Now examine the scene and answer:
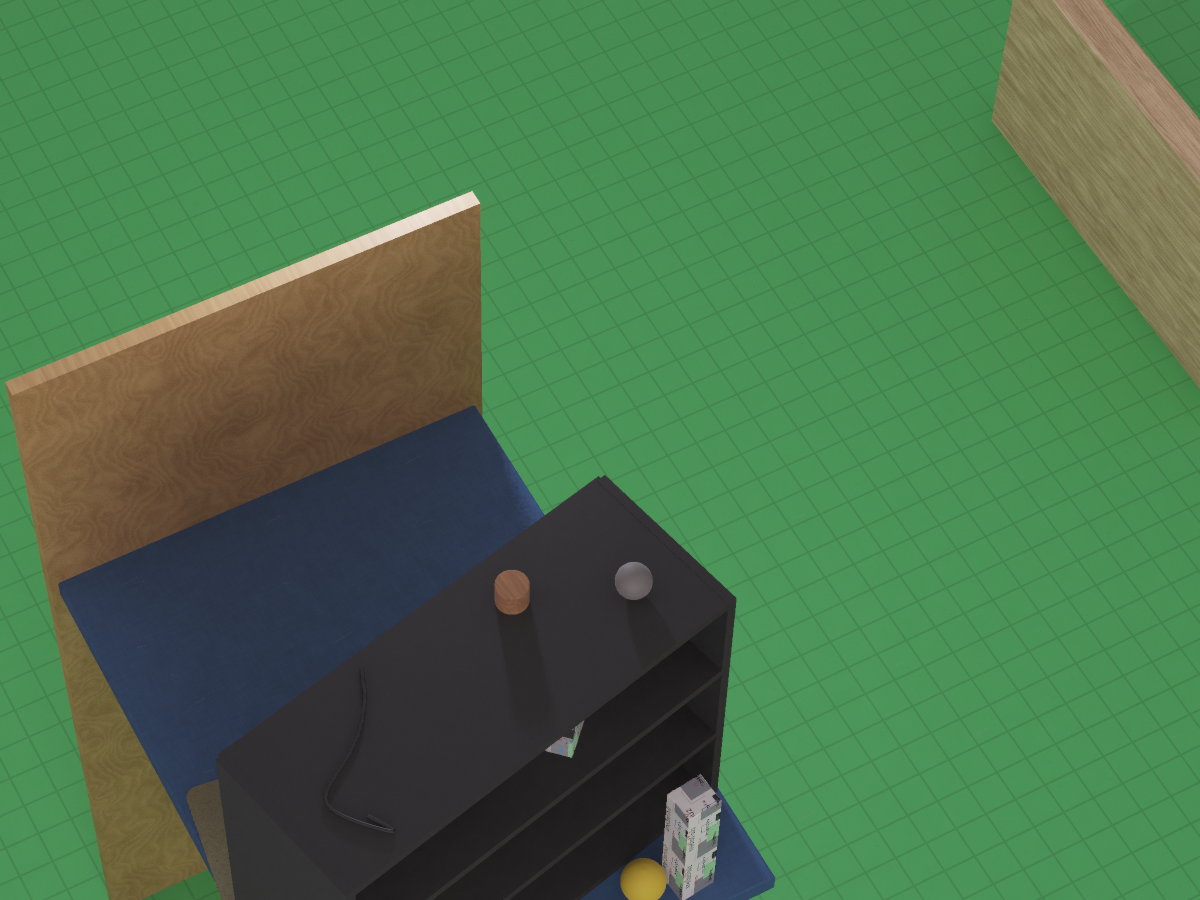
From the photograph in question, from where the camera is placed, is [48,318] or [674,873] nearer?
[674,873]

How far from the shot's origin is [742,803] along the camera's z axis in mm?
5033

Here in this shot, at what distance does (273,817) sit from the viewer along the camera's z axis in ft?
11.729

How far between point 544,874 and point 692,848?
19.4 cm

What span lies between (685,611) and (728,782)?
136.5 centimetres

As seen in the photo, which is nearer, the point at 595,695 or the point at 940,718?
the point at 595,695

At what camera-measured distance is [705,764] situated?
4028 mm

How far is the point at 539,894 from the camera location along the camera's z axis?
3.987 meters

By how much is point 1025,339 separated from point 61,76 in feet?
5.286

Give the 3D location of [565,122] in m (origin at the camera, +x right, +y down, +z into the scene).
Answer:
(-0.056, -0.527, 5.729)

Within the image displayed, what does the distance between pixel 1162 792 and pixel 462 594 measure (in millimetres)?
1663

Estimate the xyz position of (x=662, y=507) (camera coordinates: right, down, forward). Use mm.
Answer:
(93, 86, 5313)

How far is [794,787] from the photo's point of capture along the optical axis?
504.9cm

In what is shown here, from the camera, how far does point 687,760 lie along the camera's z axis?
4.063m

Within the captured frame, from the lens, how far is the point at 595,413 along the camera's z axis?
540.7 centimetres

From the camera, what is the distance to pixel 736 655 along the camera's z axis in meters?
5.170

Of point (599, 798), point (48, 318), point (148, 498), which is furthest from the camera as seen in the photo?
point (48, 318)

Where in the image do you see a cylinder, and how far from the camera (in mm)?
(512, 592), 3695 mm
